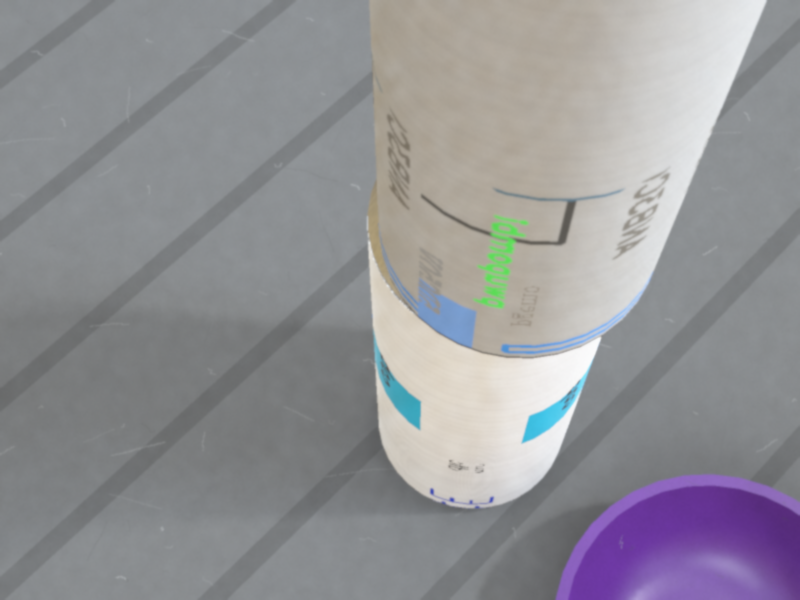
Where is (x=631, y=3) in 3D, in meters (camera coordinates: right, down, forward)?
(0.025, -0.032, 0.139)

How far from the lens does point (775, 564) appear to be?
350 millimetres

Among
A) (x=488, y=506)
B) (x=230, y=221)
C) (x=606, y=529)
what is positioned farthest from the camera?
(x=230, y=221)

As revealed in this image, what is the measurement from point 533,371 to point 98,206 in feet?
0.629

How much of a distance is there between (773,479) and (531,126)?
237 mm

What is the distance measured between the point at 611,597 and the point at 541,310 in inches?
6.21

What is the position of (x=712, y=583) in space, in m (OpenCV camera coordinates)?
(0.085, 0.078, 0.354)

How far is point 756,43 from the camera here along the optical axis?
429mm

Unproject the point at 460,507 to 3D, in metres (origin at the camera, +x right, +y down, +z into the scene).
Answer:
(0.017, 0.058, 0.362)

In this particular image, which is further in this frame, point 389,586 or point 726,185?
point 726,185

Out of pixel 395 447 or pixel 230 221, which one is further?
pixel 230 221

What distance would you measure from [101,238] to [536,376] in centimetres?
18.3

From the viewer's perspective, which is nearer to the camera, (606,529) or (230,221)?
(606,529)

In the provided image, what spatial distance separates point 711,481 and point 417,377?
0.104m

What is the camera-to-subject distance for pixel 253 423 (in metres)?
0.377

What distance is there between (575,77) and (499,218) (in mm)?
39

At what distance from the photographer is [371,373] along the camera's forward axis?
38.3cm

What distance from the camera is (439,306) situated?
0.227 metres

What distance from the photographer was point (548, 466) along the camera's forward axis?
14.16 inches

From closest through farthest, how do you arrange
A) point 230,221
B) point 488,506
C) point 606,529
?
point 606,529, point 488,506, point 230,221

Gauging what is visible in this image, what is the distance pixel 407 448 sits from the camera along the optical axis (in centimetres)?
33.5

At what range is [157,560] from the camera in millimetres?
361

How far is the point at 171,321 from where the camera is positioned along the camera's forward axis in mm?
390
